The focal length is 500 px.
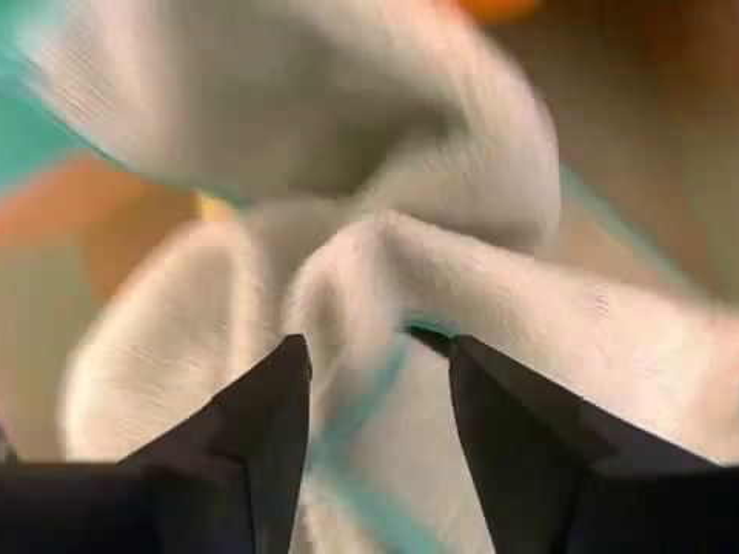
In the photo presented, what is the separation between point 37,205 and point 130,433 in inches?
3.24

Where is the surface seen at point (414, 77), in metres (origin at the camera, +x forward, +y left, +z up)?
(0.115, -0.010, 0.046)

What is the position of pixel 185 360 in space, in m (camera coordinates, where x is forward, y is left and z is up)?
(0.148, 0.056, -0.025)

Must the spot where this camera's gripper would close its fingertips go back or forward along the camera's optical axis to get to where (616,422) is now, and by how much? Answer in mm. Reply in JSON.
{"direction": "back", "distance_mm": 41}

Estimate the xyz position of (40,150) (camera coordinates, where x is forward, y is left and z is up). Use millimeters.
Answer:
(207, 143, 55)

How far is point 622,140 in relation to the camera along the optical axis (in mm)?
191

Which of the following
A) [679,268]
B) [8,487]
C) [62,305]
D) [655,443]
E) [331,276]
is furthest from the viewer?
[679,268]

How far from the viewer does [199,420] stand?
0.066m

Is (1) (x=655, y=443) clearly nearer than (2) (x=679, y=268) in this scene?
Yes

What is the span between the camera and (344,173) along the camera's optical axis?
15.0cm

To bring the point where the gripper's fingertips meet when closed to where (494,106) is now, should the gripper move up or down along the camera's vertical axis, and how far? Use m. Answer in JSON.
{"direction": "up", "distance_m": 0.057}

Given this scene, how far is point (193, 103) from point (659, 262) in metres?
0.177

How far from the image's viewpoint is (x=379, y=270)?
0.394 feet

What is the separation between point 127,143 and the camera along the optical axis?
136 millimetres

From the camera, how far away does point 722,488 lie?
4.4 centimetres

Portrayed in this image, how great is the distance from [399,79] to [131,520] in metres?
0.107

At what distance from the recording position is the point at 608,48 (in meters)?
0.186

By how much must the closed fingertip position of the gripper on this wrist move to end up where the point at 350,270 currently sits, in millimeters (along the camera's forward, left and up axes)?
(6, 8, 20)

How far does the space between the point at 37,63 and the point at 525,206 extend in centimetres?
12.8

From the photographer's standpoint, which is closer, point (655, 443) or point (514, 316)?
point (655, 443)

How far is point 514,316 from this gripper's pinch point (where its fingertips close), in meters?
0.039

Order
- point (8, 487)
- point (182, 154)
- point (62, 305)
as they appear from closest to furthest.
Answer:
point (8, 487) → point (182, 154) → point (62, 305)

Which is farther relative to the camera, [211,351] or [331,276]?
[211,351]

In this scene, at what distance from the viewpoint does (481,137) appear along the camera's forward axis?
120 millimetres

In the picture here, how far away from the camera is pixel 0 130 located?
207mm

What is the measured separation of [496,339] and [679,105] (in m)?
0.124

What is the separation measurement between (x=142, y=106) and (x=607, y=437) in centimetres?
13.0
